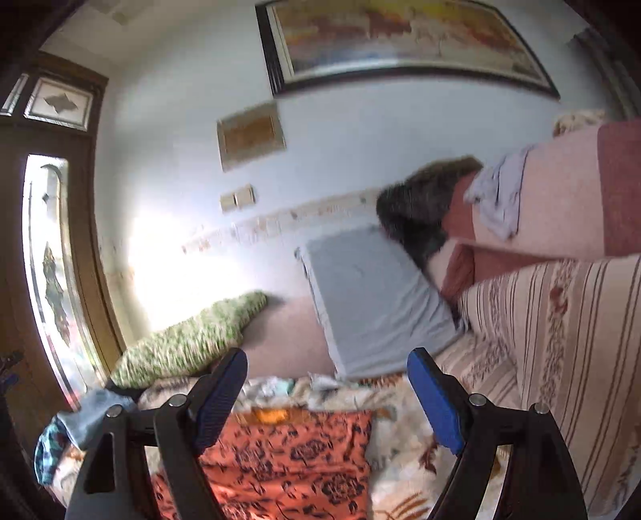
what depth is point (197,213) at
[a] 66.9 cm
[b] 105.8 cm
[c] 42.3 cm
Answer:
[b] 105.8 cm
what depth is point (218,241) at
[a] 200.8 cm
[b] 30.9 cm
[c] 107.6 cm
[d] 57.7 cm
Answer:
[c] 107.6 cm
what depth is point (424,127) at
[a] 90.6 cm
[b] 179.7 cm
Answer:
[a] 90.6 cm
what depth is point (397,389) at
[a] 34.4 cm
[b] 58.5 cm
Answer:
[b] 58.5 cm
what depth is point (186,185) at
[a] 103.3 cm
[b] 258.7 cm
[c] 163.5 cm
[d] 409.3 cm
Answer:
[a] 103.3 cm
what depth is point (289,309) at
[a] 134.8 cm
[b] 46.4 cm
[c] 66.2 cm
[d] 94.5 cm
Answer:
[d] 94.5 cm
